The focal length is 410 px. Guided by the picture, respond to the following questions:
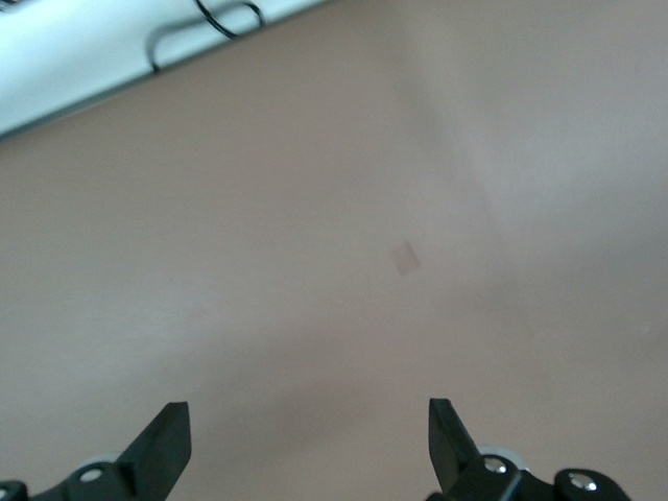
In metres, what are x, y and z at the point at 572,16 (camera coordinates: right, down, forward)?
(0.229, -0.233, 0.391)

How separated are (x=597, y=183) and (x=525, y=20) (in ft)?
0.572

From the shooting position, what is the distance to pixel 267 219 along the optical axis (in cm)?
40.9

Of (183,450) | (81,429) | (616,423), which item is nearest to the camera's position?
(183,450)

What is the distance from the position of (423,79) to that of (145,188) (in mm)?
304

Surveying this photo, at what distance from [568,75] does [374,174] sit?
0.211 meters

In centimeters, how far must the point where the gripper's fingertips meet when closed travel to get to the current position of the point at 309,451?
27.6

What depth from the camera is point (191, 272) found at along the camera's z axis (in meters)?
0.415

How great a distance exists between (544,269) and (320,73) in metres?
0.294

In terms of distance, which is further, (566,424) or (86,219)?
(86,219)

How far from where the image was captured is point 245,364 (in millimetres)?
410

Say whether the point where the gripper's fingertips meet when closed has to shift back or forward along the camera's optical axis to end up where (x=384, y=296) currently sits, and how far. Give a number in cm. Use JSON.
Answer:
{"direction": "forward", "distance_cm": 23.6}

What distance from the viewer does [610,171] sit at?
387 millimetres

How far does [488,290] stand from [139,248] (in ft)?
1.171

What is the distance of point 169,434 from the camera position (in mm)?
132

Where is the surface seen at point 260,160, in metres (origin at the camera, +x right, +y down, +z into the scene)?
(-0.078, -0.096, 0.411)

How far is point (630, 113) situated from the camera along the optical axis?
38.6 cm

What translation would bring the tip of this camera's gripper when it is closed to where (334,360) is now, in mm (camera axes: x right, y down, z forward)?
(8, 43, 239)

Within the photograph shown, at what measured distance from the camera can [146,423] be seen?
416 millimetres

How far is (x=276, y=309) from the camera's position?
0.408m

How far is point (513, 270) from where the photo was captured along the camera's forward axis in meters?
0.392

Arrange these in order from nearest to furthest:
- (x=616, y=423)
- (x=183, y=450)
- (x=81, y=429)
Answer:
(x=183, y=450) < (x=616, y=423) < (x=81, y=429)

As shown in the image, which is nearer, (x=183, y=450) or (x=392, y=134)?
(x=183, y=450)

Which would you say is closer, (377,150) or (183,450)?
(183,450)

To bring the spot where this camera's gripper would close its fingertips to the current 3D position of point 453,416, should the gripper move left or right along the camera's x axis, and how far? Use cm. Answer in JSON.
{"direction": "right", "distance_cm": 4.9}

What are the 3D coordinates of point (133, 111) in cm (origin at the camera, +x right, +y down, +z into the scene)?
(-21.4, -15.1, 42.0)

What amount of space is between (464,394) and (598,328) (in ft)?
0.469
